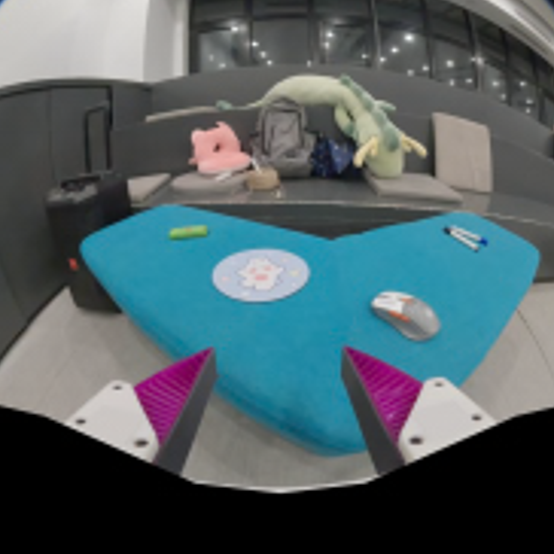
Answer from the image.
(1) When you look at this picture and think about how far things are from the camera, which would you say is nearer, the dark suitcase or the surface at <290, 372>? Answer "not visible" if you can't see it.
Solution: The surface at <290, 372>.
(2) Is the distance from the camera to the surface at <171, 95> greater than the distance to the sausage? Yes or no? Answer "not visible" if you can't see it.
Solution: not visible
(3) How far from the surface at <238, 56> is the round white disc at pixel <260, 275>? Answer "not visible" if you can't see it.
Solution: 2991 millimeters.
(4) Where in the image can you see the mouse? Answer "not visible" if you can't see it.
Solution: <406, 312>
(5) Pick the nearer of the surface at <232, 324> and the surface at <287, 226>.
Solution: The surface at <232, 324>.
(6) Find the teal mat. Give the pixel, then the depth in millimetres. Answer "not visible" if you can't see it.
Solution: <168, 308>, 457 millimeters
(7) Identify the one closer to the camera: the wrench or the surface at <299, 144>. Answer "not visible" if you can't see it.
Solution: not visible
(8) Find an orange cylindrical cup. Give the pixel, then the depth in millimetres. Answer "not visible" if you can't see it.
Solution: not visible
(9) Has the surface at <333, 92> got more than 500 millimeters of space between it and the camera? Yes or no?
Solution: Yes.
